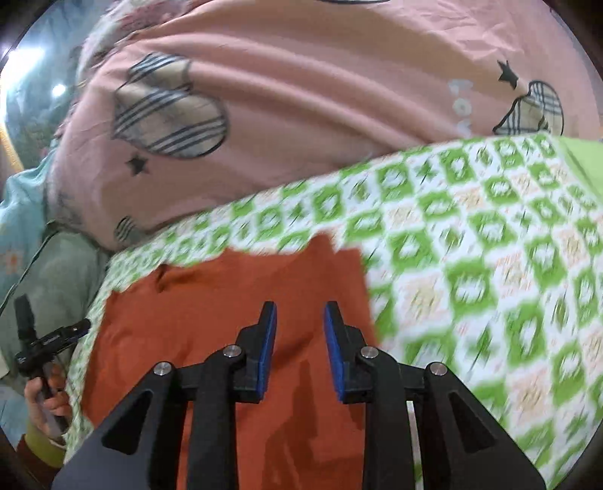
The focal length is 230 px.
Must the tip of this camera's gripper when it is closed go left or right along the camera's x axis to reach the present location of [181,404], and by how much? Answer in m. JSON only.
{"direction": "left", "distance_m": 0.041}

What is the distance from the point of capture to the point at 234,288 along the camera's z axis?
0.25m

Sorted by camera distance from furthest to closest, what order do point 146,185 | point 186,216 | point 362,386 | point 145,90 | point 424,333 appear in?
1. point 186,216
2. point 146,185
3. point 145,90
4. point 424,333
5. point 362,386

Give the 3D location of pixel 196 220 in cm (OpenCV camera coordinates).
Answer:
(-16.8, -4.7, 35.5)

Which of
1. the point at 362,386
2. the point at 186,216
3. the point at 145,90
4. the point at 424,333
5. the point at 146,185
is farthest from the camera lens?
the point at 186,216

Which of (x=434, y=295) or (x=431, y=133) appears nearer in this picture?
(x=434, y=295)

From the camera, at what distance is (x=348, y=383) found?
6.7 cm

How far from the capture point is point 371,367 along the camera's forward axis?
70mm

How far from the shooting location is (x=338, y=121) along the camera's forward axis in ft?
0.79

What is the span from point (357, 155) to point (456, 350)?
0.24 m

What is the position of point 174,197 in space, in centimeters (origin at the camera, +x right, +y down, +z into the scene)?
(-20.9, -8.6, 34.4)

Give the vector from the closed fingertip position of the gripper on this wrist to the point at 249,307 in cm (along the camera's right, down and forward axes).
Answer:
(-5.0, 2.1, 9.0)

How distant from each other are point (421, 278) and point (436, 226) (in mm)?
55

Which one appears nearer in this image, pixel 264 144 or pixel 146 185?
pixel 264 144

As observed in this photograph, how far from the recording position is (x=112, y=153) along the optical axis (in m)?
0.27

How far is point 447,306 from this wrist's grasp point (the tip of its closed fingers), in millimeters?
106

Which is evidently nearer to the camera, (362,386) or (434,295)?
(362,386)

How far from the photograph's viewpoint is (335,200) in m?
0.26

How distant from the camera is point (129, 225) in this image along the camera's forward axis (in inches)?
16.14

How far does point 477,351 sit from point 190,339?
27.9 centimetres

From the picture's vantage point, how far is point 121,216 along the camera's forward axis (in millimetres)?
384

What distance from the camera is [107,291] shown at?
40.2 centimetres

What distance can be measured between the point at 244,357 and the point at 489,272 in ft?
0.58

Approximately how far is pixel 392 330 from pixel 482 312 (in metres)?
0.07

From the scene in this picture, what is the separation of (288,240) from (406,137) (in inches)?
7.68

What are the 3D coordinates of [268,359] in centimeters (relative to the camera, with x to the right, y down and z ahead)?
(-1.2, 4.2, 8.1)

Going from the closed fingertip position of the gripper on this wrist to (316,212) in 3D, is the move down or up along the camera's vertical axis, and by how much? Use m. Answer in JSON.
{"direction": "up", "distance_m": 0.080}
